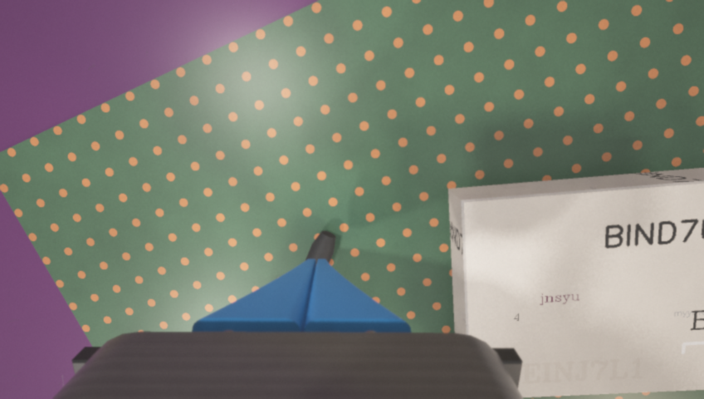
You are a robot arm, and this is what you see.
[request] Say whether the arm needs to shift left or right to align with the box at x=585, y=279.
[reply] right
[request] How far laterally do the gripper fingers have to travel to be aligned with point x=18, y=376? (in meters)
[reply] left: 0.161
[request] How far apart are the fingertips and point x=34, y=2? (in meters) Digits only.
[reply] 0.166
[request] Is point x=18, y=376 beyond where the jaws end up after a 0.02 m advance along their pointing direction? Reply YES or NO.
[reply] YES.
